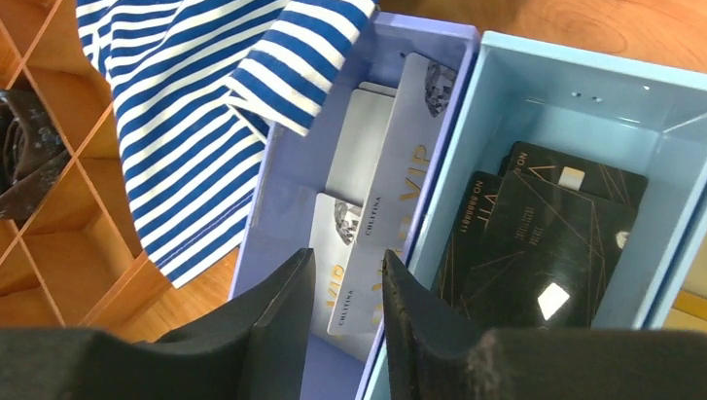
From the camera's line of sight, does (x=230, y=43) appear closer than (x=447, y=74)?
No

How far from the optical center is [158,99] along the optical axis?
21.2 centimetres

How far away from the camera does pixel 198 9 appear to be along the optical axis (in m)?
0.21

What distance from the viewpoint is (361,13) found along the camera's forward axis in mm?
138

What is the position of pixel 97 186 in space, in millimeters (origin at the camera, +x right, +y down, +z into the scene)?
(-160, -8, 264)

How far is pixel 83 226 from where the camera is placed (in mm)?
332

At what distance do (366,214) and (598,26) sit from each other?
0.14m

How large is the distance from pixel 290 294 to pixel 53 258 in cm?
28.7

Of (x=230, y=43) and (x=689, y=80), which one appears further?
(x=230, y=43)

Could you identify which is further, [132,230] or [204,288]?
[204,288]

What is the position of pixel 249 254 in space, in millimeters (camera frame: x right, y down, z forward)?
(-47, 25, 191)

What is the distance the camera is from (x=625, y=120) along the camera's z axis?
0.571 ft

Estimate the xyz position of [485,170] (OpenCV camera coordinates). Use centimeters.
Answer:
(6.3, -1.4, 19.8)

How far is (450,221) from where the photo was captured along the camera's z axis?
183mm

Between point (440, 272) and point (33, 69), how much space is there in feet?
0.99

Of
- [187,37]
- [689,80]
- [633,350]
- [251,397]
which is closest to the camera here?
[633,350]

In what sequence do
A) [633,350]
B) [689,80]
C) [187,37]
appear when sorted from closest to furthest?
1. [633,350]
2. [689,80]
3. [187,37]

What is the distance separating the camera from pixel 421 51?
17.0 centimetres

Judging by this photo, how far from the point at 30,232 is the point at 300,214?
0.22 m

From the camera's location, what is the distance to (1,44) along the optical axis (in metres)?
0.34

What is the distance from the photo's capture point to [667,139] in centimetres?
16.5

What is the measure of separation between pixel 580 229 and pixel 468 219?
4.6 centimetres
